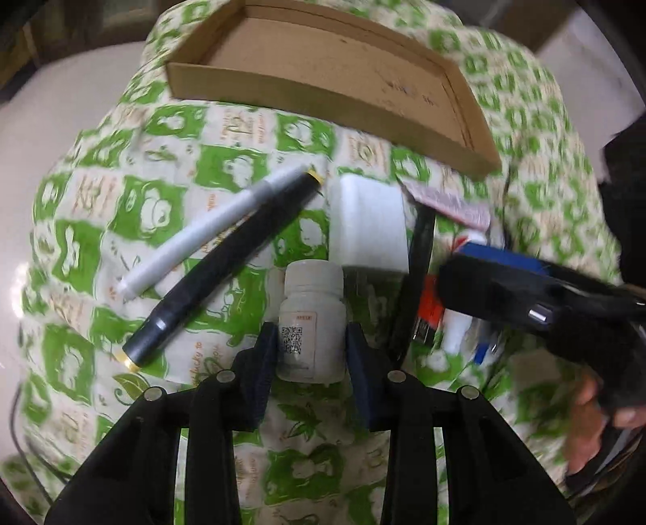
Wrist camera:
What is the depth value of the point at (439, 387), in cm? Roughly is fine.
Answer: 14 cm
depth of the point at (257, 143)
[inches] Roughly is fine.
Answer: 6 in
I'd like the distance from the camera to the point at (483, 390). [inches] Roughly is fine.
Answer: 6 in
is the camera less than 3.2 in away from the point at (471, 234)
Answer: no
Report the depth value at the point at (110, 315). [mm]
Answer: 91 mm
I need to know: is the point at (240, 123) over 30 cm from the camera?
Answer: no
